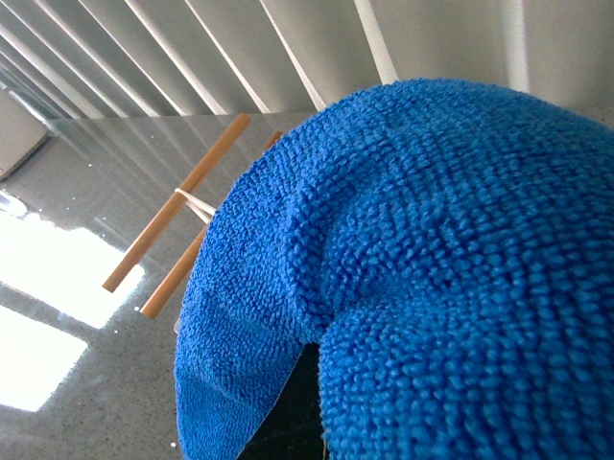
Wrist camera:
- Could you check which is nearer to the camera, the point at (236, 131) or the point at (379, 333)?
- The point at (379, 333) is in front.
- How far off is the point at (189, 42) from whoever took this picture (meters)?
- About 0.670 m from the camera.
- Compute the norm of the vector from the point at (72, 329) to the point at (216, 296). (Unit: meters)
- Best guess: 0.610 m.
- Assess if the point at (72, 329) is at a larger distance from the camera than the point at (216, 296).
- yes
